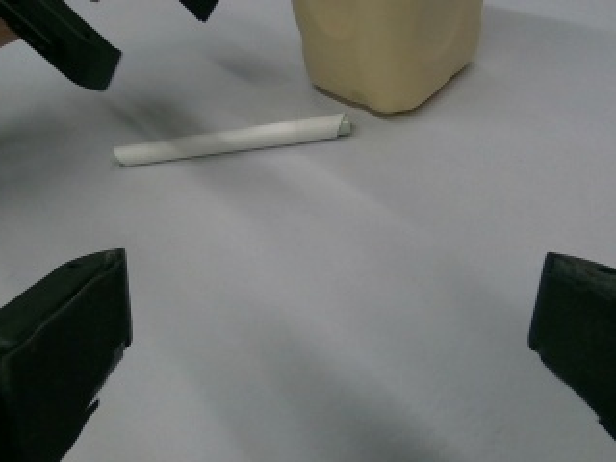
[request] Check the photo: how much farther is the surface at (307, 104) than the surface at (607, 412)? A rough figure will do. Spell it out.
[reply] seven inches
[request] the depth at the surface at (66, 403)? A rough figure will do. Spell it out.
[reply] three inches
[request] How far does the surface at (153, 51) lie from the point of view of this shot? A rough figure will do. Spell it out.
[reply] fourteen inches
[request] The surface at (553, 343) is how far from the camera? A rough figure will do. Spell it out.
[reply] three inches
[request] Would you say the surface at (235, 114) or the surface at (58, 410) is farther from the camera?
[reply] the surface at (235, 114)
[request] If you stretched a string from the surface at (307, 104) straight to the surface at (153, 51), how long would it be? A rough figure will do. Spell it out.
[reply] seven inches
[request] dist the surface at (607, 412) to the surface at (58, 410)? A rough figure will do. Spell it out.
[reply] four inches
